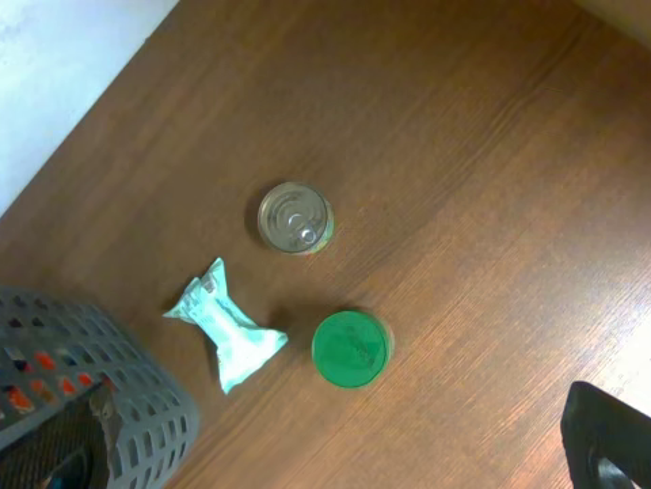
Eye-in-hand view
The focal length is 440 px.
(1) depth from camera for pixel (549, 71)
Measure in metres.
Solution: 0.45
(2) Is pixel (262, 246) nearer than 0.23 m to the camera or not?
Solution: No
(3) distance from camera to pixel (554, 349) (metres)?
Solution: 0.42
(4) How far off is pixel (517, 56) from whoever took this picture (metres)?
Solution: 0.46
